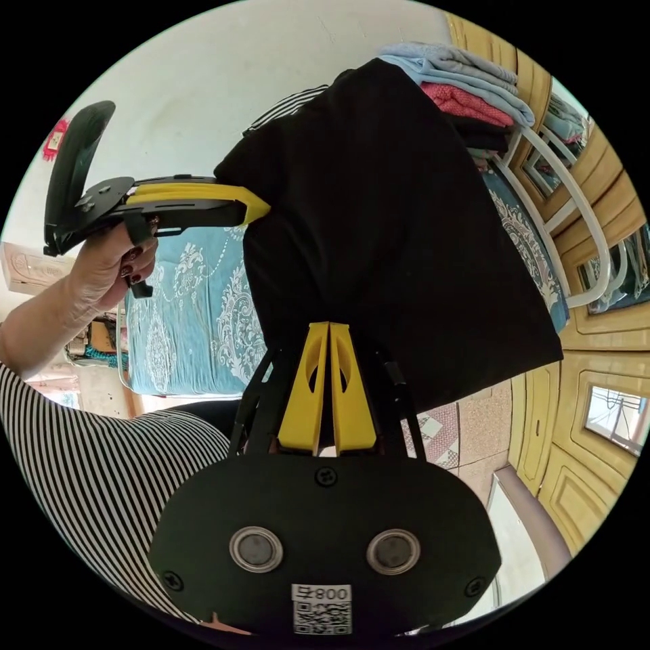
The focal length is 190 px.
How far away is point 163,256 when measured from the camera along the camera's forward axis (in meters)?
0.993

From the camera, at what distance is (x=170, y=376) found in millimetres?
879

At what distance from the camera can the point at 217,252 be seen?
0.785m

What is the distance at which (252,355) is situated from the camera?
655 millimetres

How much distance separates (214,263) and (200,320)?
0.282 m

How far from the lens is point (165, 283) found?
3.182 feet

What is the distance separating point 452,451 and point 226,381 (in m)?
1.332

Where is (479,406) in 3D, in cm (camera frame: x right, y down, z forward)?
(94.0, 46.0, 85.6)

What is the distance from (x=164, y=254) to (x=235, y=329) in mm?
980

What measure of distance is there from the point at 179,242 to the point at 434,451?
2088 mm

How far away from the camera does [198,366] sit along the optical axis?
0.784 m

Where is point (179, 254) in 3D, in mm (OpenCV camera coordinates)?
(-907, -477, 934)

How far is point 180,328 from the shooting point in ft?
2.846

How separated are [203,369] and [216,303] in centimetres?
31.0

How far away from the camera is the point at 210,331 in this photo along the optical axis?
76.4 cm

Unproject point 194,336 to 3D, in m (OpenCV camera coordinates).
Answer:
(-0.633, 0.030, 0.811)

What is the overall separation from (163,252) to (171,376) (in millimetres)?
874

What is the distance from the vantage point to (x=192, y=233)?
2.930 feet
